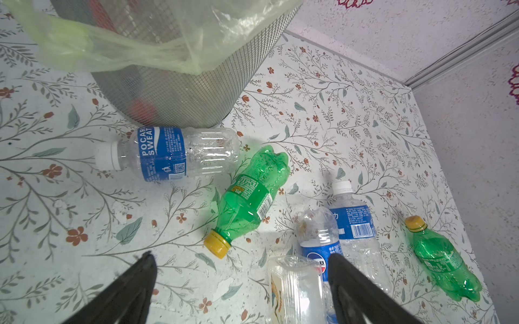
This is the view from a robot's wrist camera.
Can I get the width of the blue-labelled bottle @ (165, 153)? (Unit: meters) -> Approximately 0.058 meters.
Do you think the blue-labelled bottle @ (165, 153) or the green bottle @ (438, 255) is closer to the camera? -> The blue-labelled bottle.
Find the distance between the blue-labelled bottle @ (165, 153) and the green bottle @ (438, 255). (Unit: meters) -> Approximately 0.519 meters.
